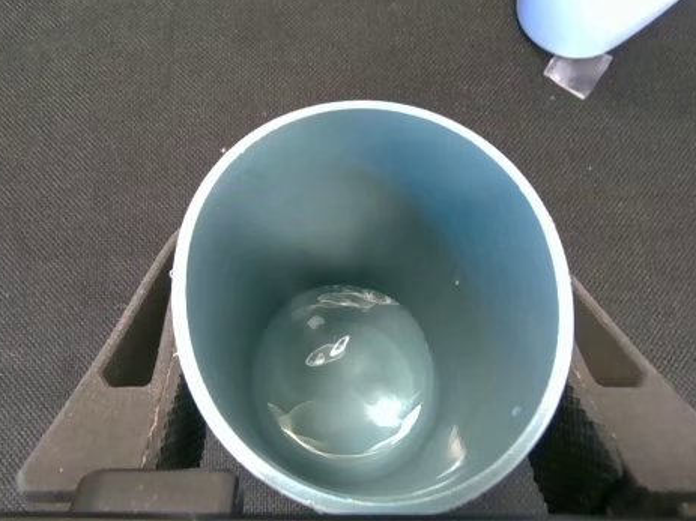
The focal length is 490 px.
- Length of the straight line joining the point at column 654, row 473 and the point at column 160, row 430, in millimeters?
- About 70 millimeters
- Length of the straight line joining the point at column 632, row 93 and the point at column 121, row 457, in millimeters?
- About 255 millimeters
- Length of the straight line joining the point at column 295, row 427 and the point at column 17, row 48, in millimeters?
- About 223 millimeters
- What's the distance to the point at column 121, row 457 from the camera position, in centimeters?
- About 6.6 centimeters
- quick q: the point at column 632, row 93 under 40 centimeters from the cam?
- Yes
